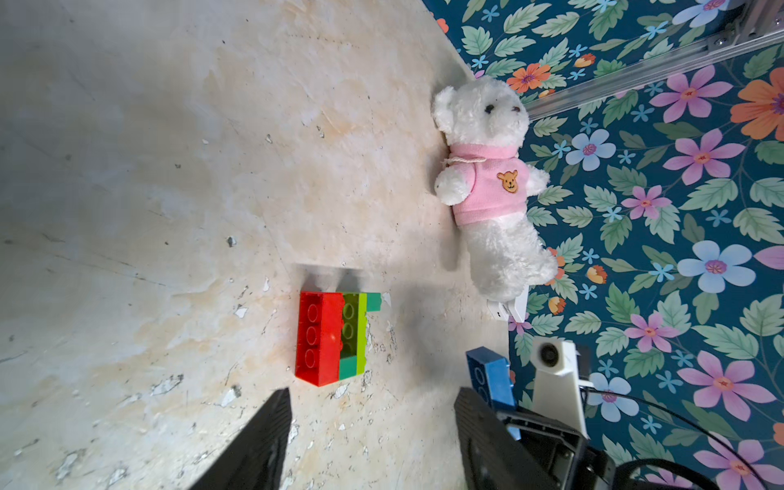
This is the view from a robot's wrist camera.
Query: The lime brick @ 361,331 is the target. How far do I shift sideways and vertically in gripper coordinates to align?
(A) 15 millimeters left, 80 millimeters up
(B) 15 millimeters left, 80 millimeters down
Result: (B) 15 millimeters left, 80 millimeters down
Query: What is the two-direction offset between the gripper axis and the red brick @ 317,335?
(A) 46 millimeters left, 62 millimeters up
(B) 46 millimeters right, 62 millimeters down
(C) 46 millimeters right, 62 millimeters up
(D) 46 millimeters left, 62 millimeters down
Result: (D) 46 millimeters left, 62 millimeters down
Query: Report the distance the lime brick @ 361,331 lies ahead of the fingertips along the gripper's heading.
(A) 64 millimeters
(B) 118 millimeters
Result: (B) 118 millimeters
